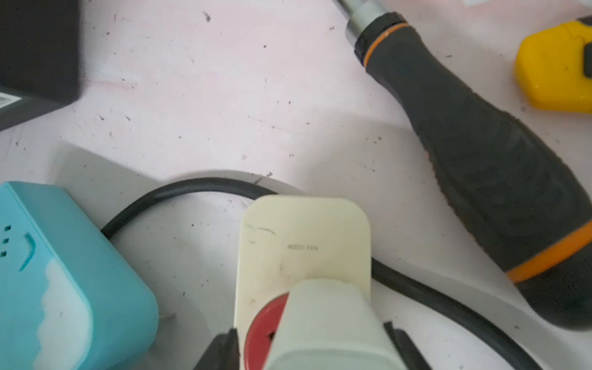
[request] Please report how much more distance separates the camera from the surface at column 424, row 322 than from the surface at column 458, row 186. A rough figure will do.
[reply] My estimate is 3 centimeters.
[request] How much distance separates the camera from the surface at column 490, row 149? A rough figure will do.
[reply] Roughly 11 centimeters.
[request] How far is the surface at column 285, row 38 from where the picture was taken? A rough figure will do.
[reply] The surface at column 285, row 38 sits about 18 centimeters away.
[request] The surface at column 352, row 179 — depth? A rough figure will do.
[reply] Roughly 16 centimeters from the viewpoint.
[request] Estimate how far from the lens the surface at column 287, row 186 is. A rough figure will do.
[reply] The camera is 17 centimeters from the surface at column 287, row 186.
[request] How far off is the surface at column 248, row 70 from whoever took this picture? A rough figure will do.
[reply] 19 centimeters from the camera.
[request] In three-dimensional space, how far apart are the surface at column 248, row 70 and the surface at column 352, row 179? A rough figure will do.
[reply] My estimate is 8 centimeters.
